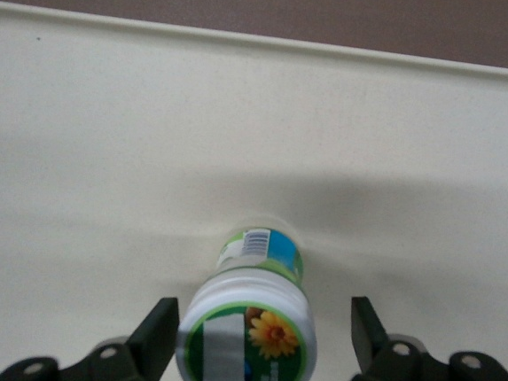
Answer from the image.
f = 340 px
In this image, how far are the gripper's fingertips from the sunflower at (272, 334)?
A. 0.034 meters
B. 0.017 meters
A. 0.034 meters
